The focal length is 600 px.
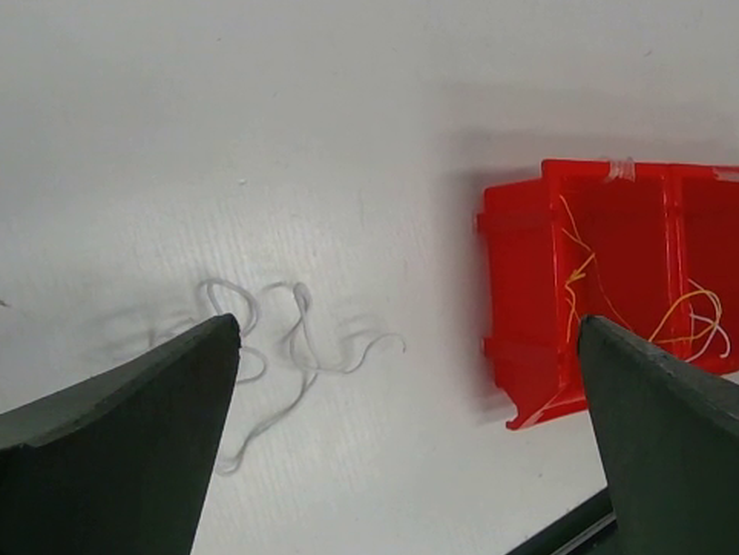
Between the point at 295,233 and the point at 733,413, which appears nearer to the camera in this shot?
the point at 733,413

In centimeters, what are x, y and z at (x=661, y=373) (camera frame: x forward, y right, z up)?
(9.8, 4.9, -1.6)

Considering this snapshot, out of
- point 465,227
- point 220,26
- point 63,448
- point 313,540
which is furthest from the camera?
point 465,227

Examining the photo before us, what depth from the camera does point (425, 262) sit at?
1.352 feet

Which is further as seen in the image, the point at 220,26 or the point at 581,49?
the point at 581,49

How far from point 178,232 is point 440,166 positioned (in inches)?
7.13

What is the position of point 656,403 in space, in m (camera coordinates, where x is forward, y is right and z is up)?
(0.098, 0.048, -0.021)

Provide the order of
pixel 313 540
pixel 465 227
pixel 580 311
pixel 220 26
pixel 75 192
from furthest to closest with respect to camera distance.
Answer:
pixel 580 311
pixel 465 227
pixel 313 540
pixel 220 26
pixel 75 192

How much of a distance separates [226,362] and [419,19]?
34.0 centimetres

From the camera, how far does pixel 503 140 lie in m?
0.442

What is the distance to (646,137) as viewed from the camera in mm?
515

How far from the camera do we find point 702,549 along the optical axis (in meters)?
0.083

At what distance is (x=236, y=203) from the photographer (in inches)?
13.97

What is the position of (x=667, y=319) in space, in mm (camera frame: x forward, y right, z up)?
(413, 212, -30)

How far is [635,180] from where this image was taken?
40.0 cm

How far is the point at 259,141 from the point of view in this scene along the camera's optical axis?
361 millimetres

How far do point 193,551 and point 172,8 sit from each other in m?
0.303

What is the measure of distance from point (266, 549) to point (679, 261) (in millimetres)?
334

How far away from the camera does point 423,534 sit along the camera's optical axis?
1.351 ft

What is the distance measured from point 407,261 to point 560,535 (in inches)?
10.21

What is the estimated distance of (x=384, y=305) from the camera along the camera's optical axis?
15.67 inches

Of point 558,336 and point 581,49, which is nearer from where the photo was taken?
point 558,336

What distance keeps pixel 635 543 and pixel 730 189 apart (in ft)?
1.422
